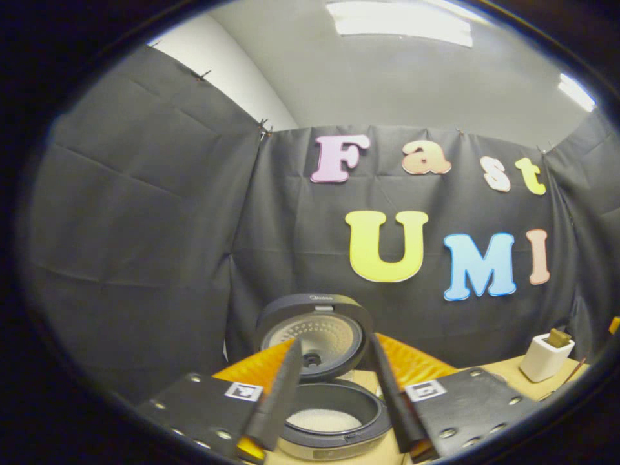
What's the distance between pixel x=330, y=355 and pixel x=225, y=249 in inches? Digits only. 30.3
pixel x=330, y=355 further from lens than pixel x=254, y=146 no
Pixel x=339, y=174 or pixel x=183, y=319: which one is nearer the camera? pixel x=183, y=319
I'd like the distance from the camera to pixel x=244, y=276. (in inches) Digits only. 37.0
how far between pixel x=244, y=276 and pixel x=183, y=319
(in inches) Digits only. 15.3
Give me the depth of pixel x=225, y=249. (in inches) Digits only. 37.6
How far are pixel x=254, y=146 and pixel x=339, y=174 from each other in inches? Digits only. 24.6
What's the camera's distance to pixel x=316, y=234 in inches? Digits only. 36.1
